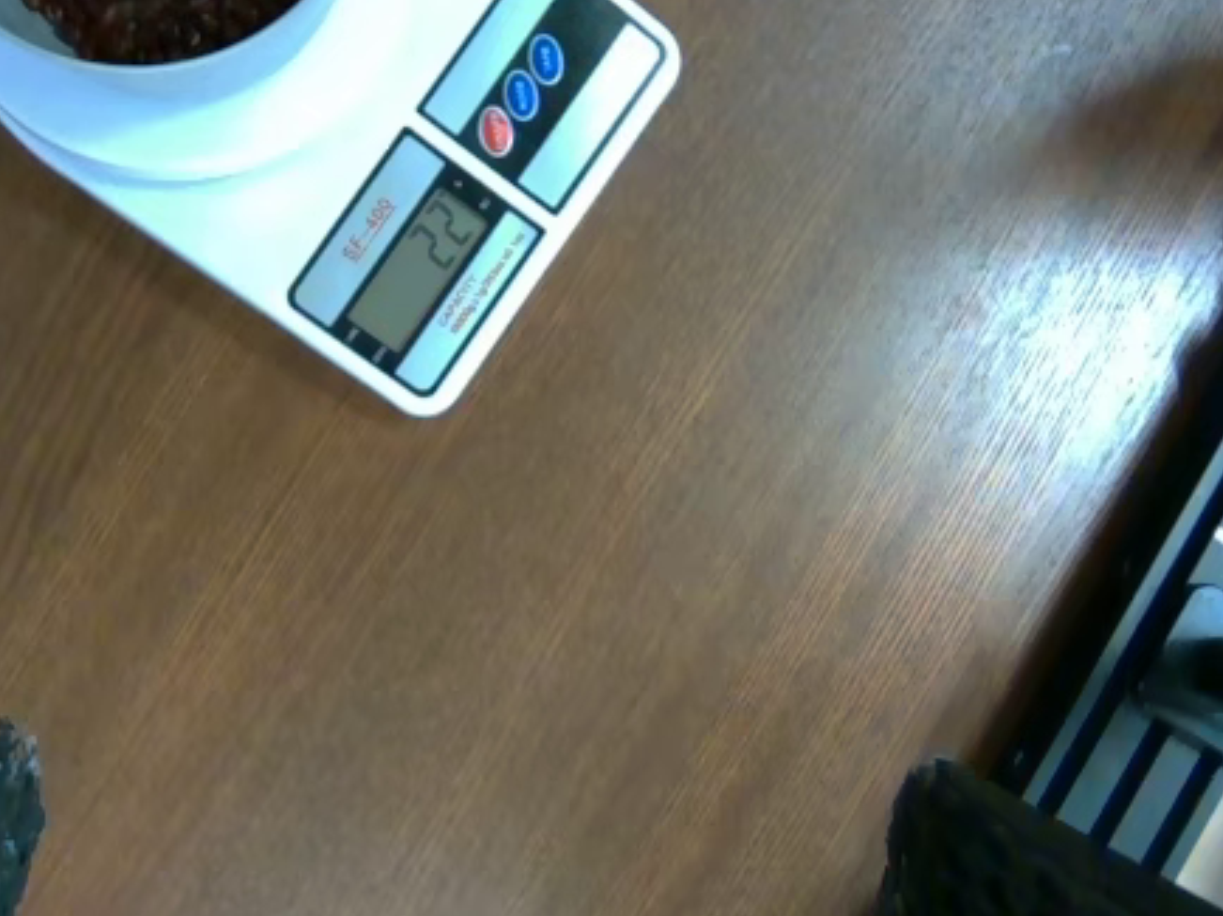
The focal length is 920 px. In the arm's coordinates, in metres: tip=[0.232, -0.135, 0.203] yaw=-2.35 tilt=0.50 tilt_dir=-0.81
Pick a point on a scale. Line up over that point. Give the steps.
Scale: pixel (376, 184)
Where the gripper would land: (466, 603)
Gap right in the image ≈ -0.030 m
Gap up in the image ≈ 0.133 m
Image right, in the arm's axes = (cos(yaw), sin(yaw)) = (cos(-2.35), sin(-2.35)) = (-0.703, -0.711)
Image up, in the arm's axes = (-sin(yaw), cos(yaw)) = (0.711, -0.703)
Move = gap right × image right + gap up × image up = -0.030 × (-0.703, -0.711) + 0.133 × (0.711, -0.703) = (0.116, -0.072) m
Goal = tip + move = (0.232, -0.135) + (0.116, -0.072) = (0.348, -0.207) m
Distance to move = √(0.116² + (-0.072)²) = 0.137 m
Already lined up (within 0.02 m)? 0.137 ≥ 0.02, so no
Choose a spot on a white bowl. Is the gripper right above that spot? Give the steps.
White bowl: pixel (212, 77)
Where the gripper would land: (466, 603)
Gap right in the image ≈ -0.068 m
Gap up in the image ≈ 0.145 m
Image right, in the arm's axes = (cos(yaw), sin(yaw)) = (cos(-2.35), sin(-2.35)) = (-0.703, -0.711)
Image up, in the arm's axes = (-sin(yaw), cos(yaw)) = (0.711, -0.703)
Move = gap right × image right + gap up × image up = -0.068 × (-0.703, -0.711) + 0.145 × (0.711, -0.703) = (0.151, -0.054) m
Goal = tip + move = (0.232, -0.135) + (0.151, -0.054) = (0.383, -0.189) m
Distance to move = √(0.151² + (-0.054)²) = 0.160 m
Lined up (within 0.02 m)? 0.160 ≥ 0.02, so no
